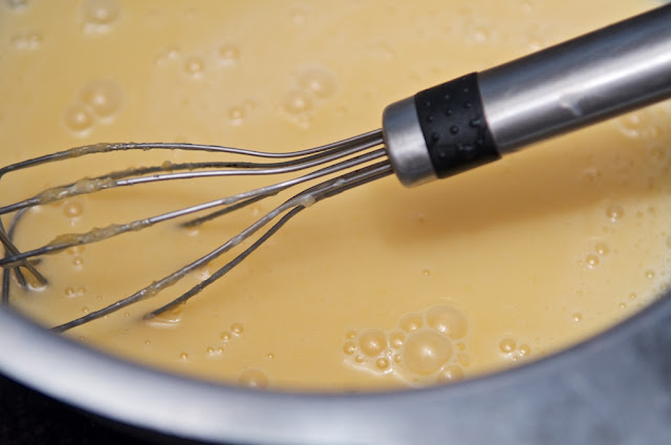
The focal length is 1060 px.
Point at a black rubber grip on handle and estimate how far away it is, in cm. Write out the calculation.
Location: (455, 126)
Endpoints: (445, 83), (466, 169)
Apparent size = sqrt((466 - 445)^2 + (169 - 83)^2) = 89 px
Actual size ≈ 2.2 cm
Distance = focal length * actual size / apparent size = 1060 * 2.2 / 89 = 26.2 cm
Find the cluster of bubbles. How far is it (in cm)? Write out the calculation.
Location: (414, 347)
Endpoints: (345, 355), (463, 341)
Apparent size = sqrt((463 - 345)^2 + (355 - 341)^2) = 119 px
Actual size ≈ 3.5 cm
Distance = focal length * actual size / apparent size = 1060 * 3.5 / 119 = 31.2 cm
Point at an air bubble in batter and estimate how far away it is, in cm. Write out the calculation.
Location: (426, 352)
Endpoints: (404, 359), (451, 342)
Apparent size = sqrt((451 - 404)^2 + (359 - 342)^2) = 50 px
Actual size ≈ 1.5 cm
Distance = focal length * actual size / apparent size = 1060 * 1.5 / 50 = 31.8 cm
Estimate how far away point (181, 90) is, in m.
0.36
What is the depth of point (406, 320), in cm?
32.0
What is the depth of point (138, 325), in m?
0.32
